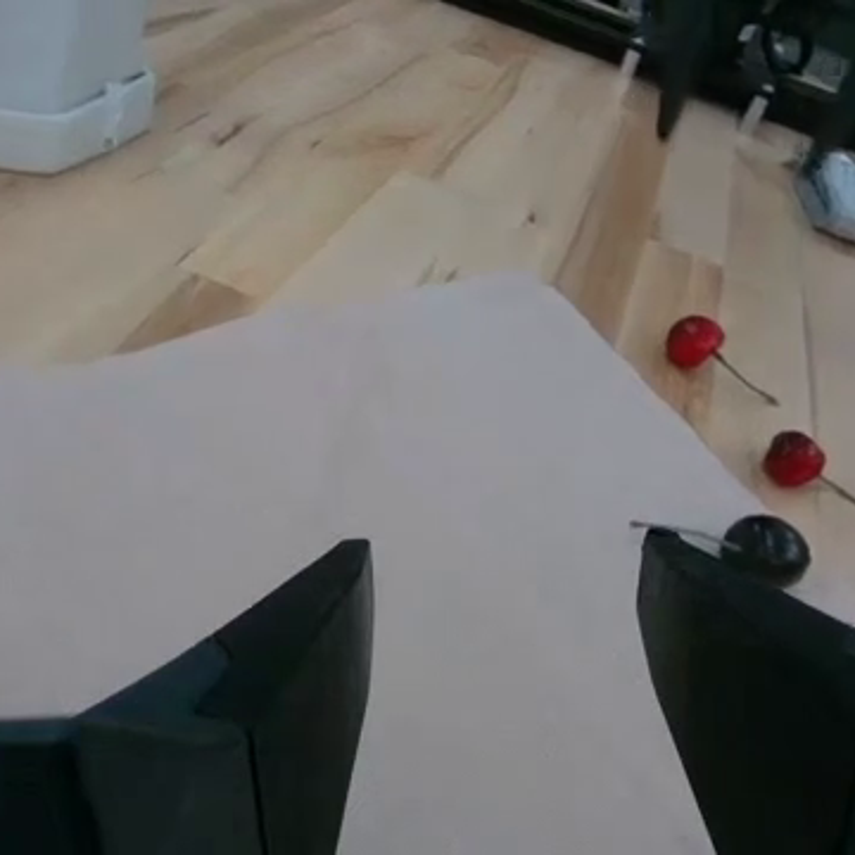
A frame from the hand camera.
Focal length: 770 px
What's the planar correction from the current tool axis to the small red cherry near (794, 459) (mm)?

123 millimeters to the right; 50 millimeters down

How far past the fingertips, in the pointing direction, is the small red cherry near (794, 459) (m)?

0.166 meters

